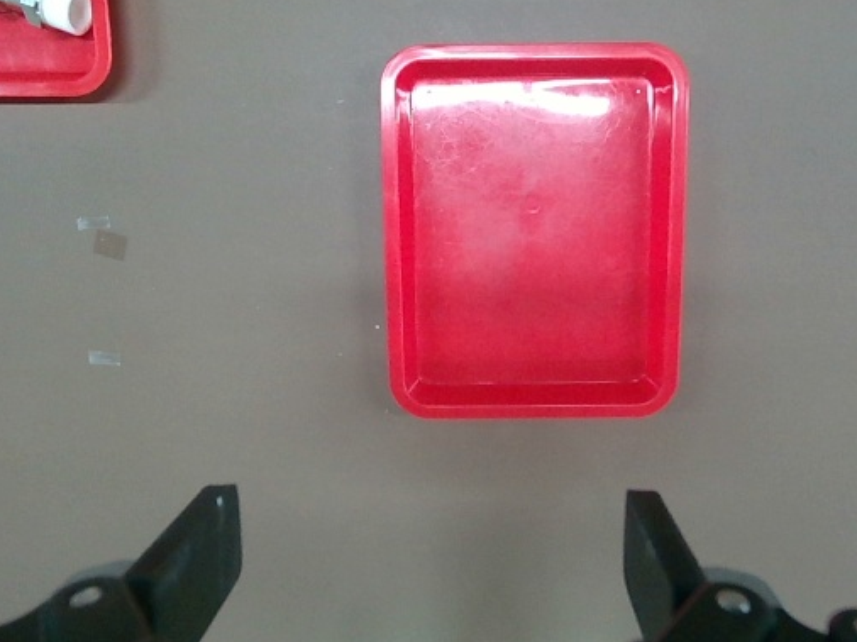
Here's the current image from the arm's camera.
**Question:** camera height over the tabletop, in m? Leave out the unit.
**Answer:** 0.604

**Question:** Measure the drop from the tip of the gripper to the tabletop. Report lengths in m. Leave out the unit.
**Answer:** 0.452

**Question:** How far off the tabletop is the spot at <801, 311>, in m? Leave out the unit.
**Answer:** 0.000

